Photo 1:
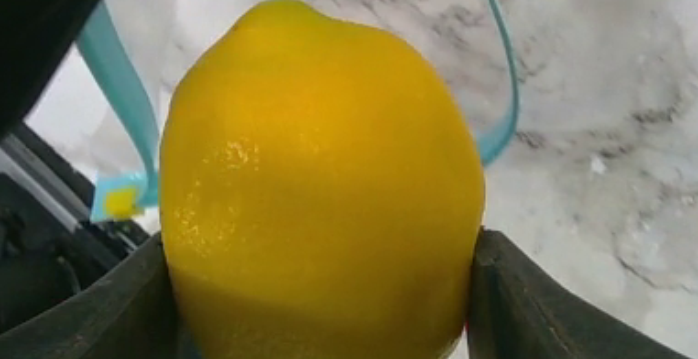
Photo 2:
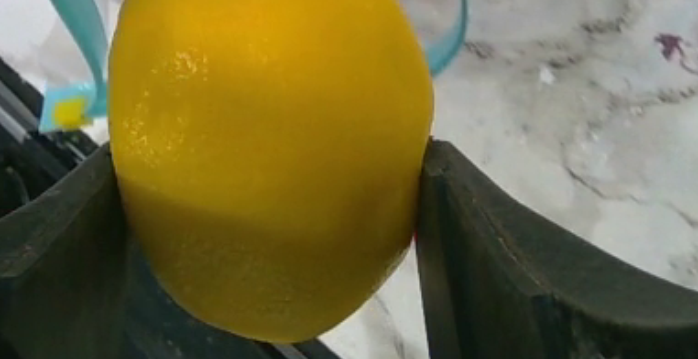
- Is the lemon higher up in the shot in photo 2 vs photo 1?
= yes
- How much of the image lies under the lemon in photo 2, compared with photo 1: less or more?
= more
